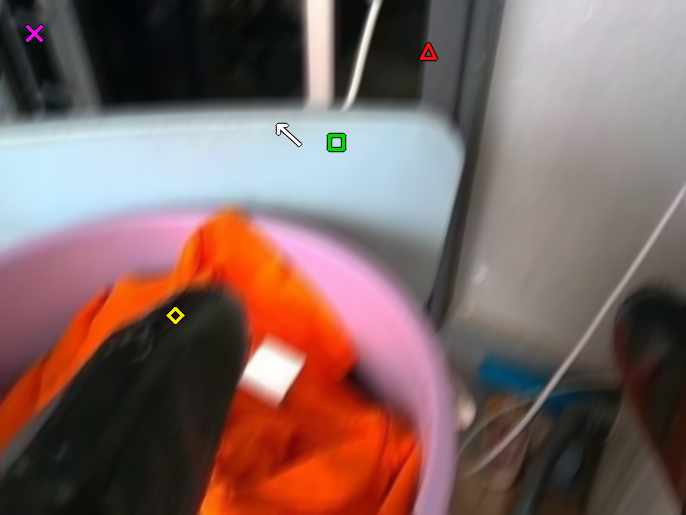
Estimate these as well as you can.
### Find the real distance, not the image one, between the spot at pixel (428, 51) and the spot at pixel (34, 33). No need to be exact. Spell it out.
Eighty-two centimetres

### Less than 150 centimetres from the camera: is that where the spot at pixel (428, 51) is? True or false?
True

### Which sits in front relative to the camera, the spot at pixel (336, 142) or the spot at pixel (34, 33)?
The spot at pixel (336, 142)

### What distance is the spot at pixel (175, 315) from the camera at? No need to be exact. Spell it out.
Eight centimetres

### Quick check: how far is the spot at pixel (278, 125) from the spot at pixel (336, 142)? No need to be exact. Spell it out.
Four centimetres

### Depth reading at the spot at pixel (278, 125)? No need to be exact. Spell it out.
Forty-four centimetres

